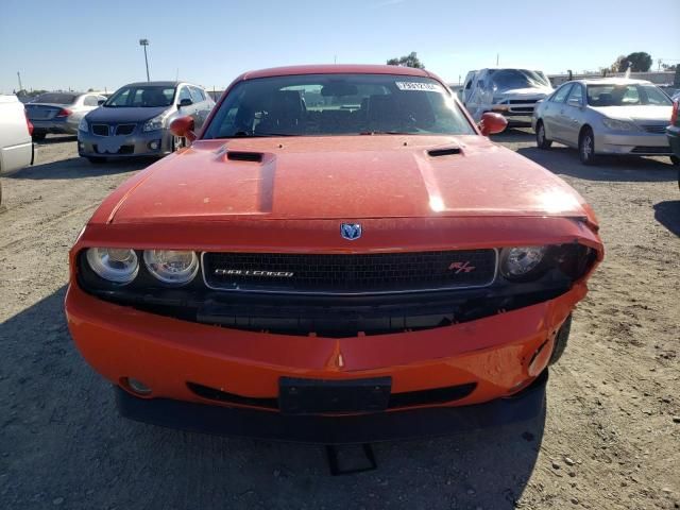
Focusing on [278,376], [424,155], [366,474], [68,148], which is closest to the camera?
[278,376]

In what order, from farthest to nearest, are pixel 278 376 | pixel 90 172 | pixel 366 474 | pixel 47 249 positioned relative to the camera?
pixel 90 172 → pixel 47 249 → pixel 366 474 → pixel 278 376

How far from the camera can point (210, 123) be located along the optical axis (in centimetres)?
322

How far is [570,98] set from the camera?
33.1 feet

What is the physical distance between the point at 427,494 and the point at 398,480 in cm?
12

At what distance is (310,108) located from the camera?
10.6 ft

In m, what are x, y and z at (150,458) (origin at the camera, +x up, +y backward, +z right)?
(-0.83, -2.14, -0.78)

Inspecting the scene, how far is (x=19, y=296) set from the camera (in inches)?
145

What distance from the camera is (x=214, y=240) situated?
1695 millimetres

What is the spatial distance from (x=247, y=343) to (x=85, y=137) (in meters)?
9.01

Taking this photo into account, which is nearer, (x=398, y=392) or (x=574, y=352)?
(x=398, y=392)

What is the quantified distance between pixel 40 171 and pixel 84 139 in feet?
3.25

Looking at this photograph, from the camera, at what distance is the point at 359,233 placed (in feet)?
5.51

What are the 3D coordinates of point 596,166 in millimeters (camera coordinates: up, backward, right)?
(1557, -9172, 4503)

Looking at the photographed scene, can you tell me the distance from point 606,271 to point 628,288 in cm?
37

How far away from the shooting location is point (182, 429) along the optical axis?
1852 mm

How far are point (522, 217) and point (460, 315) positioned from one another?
396 mm

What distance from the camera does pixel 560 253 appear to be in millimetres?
1917

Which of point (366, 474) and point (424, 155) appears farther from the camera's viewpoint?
point (424, 155)

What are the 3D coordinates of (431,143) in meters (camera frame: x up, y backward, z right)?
(0.57, -2.70, 0.47)

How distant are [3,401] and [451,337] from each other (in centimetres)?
216

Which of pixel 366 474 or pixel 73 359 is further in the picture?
pixel 73 359

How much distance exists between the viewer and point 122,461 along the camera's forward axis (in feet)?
6.94
